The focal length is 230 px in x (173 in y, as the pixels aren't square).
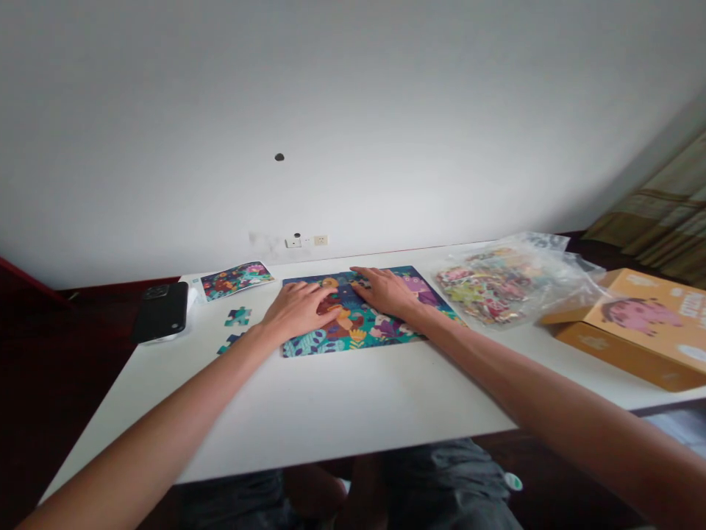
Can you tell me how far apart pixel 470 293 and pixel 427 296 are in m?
0.074

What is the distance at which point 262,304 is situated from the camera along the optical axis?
17.47 inches

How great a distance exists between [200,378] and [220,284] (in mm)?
297

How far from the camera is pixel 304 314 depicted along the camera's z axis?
1.177ft

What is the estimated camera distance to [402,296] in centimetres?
40.8

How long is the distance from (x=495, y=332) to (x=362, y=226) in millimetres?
1111

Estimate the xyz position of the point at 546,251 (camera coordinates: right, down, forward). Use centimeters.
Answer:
(35.7, -3.4, 48.7)

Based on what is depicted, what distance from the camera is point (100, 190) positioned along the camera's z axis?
3.310 ft

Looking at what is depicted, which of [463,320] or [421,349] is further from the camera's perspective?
[463,320]

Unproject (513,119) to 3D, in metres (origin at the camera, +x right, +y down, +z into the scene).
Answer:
(0.757, -0.921, 1.211)

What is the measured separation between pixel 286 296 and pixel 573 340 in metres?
0.444

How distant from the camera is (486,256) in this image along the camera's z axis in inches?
21.62

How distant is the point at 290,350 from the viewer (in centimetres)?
35.6

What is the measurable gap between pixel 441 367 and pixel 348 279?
0.862 feet

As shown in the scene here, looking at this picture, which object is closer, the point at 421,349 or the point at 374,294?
the point at 421,349

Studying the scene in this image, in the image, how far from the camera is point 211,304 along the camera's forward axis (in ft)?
1.442

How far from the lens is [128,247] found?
1204mm

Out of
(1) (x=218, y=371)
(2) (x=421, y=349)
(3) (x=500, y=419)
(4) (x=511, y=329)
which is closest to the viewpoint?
(1) (x=218, y=371)

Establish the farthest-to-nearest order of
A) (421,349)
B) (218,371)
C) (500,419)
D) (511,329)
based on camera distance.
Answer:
(511,329) → (421,349) → (500,419) → (218,371)

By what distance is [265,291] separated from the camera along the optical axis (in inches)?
18.79

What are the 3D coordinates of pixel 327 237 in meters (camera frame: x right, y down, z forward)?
(-0.165, -0.224, 1.417)

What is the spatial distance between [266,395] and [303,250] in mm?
1218

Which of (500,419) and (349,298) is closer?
(500,419)
